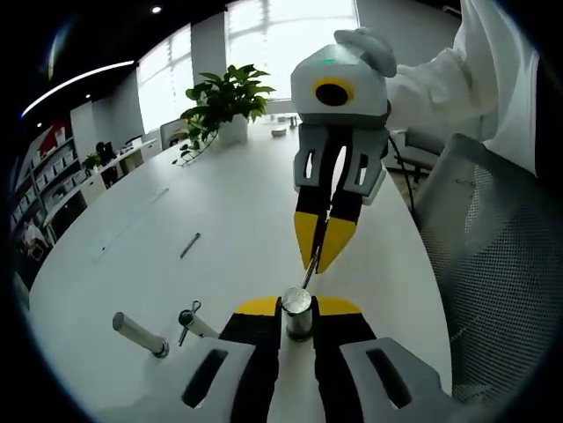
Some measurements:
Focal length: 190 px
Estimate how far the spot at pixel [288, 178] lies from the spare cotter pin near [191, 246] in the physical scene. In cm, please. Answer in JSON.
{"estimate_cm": 24.7}

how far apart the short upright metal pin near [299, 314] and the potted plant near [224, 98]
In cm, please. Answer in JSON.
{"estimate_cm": 78.1}

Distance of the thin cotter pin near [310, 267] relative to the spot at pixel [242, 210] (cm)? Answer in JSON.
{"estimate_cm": 20.6}

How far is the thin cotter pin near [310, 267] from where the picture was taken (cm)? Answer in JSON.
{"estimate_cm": 14.3}

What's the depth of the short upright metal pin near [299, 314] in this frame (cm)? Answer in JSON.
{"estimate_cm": 10.7}

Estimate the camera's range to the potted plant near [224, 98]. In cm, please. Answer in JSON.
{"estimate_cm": 60.5}

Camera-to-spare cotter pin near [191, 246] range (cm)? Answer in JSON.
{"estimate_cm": 24.7}

